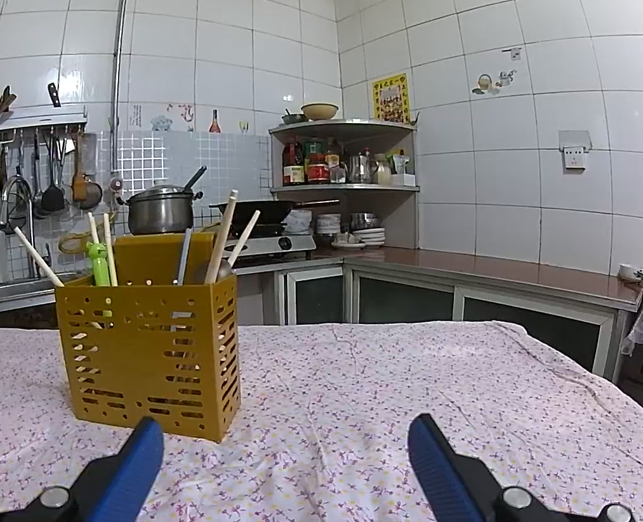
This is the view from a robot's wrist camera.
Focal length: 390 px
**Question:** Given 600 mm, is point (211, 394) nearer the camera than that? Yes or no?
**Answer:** Yes

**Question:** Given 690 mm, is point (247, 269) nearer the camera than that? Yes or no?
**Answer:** No

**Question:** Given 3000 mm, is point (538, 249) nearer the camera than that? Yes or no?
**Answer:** Yes

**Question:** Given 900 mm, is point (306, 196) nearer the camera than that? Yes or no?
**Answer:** No

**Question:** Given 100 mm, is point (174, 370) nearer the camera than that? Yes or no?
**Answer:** No

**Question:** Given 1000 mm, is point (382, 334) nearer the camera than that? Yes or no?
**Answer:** Yes

